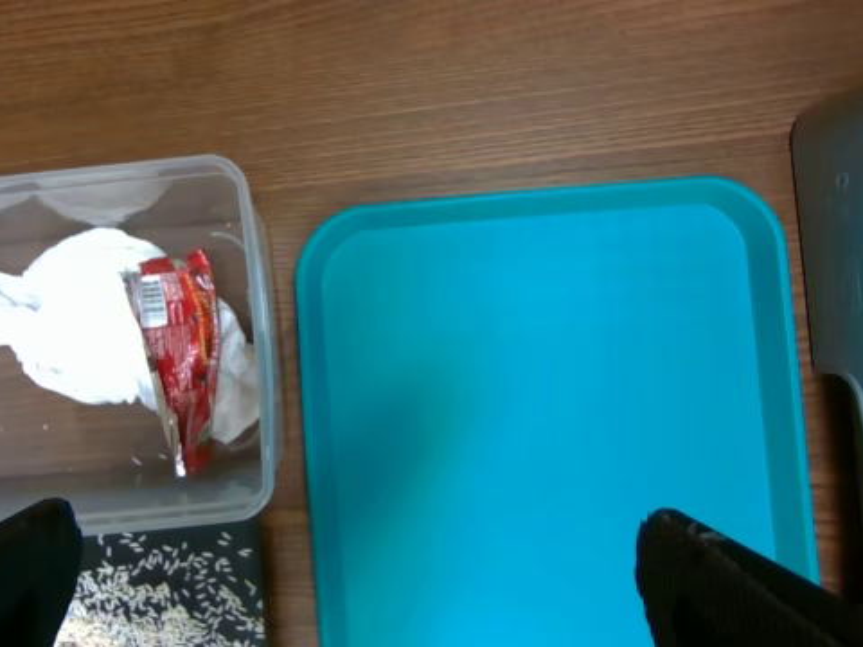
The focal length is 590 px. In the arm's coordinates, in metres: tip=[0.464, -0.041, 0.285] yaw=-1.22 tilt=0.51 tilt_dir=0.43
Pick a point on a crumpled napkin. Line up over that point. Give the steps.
Crumpled napkin: at (53, 324)
Going straight down, the gripper lands at: (377, 400)
Offset right in the picture ≈ -0.206 m
Offset up in the picture ≈ 0.046 m
Picture right, in the arm's axes = (cos(yaw), sin(yaw)) = (cos(-1.22), sin(-1.22)) = (0.344, -0.939)
Picture up, in the arm's axes = (-sin(yaw), cos(yaw)) = (0.939, 0.344)
Move = offset right × picture right + offset up × picture up = -0.206 × (0.344, -0.939) + 0.046 × (0.939, 0.344) = (-0.028, 0.209) m
Target = tip + move = (0.464, -0.041) + (-0.028, 0.209) = (0.436, 0.168) m
Length of the move = √((-0.028)² + 0.209²) = 0.211 m
Already lined up (within 0.02 m)? 0.211 ≥ 0.02, so no
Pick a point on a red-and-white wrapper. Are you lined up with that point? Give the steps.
Red-and-white wrapper: at (182, 351)
Going straight down, the gripper lands at: (377, 400)
Offset right in the picture ≈ -0.120 m
Offset up in the picture ≈ 0.031 m
Picture right, in the arm's axes = (cos(yaw), sin(yaw)) = (cos(-1.22), sin(-1.22)) = (0.344, -0.939)
Picture up, in the arm's axes = (-sin(yaw), cos(yaw)) = (0.939, 0.344)
Move = offset right × picture right + offset up × picture up = -0.120 × (0.344, -0.939) + 0.031 × (0.939, 0.344) = (-0.012, 0.123) m
Target = tip + move = (0.464, -0.041) + (-0.012, 0.123) = (0.452, 0.082) m
Length of the move = √((-0.012)² + 0.123²) = 0.124 m
Lined up (within 0.02 m)? 0.124 ≥ 0.02, so no
